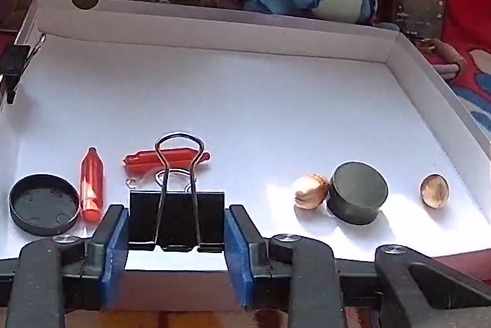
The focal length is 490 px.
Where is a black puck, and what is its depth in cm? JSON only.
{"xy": [360, 199], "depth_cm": 24.5}
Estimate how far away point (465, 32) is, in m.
0.50
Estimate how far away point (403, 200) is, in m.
0.27
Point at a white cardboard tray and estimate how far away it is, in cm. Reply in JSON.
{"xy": [247, 52], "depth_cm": 38.1}
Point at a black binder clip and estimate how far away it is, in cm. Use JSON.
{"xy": [176, 223], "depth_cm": 15.0}
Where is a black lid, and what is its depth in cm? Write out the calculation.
Pixel: (44, 205)
Edge pixels: (9, 205), (79, 205)
Apparent size = 79 − 9 = 70 px
Physical size ≈ 3.4 cm
Distance = focal length × physical size ÷ apparent size = 490 × 3.4 ÷ 70 = 23.8 cm
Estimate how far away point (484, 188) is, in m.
0.27
